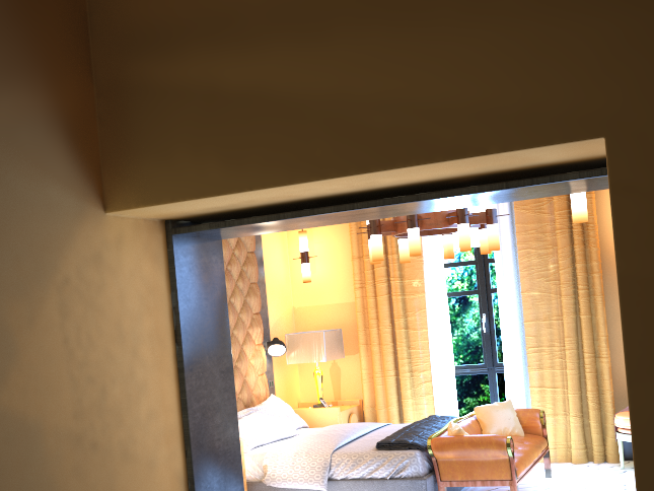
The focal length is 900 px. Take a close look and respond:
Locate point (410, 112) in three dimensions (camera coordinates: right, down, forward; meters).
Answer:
(0.37, -0.59, 4.06)

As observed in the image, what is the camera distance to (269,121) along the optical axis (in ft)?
14.2

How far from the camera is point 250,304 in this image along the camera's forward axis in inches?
334

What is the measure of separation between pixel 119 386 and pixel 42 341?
611 millimetres

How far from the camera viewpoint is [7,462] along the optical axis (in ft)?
12.5

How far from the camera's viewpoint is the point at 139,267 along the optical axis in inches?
193

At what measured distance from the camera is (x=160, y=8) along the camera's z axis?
4582mm

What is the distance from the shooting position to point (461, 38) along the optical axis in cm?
398

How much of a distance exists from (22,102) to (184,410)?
1.91m

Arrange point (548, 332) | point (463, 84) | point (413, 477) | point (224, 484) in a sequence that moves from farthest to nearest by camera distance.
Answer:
point (548, 332) → point (413, 477) → point (224, 484) → point (463, 84)

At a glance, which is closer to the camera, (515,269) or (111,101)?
(111,101)

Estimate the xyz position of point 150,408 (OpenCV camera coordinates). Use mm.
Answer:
(-954, 879, 4816)

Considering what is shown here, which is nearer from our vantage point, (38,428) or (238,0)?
(38,428)

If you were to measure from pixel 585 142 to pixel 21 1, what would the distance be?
2640 mm

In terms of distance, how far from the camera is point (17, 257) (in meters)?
4.03

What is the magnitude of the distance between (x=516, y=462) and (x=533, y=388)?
2019 millimetres

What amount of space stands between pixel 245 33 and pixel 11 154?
1229 millimetres

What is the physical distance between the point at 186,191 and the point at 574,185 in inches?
75.9

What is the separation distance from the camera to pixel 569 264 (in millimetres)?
8227

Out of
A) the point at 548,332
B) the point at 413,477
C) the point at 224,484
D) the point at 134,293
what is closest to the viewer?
the point at 134,293

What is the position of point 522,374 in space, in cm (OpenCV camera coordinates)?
(185, 122, 841)

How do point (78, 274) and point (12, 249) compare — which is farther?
point (78, 274)

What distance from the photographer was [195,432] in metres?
5.12
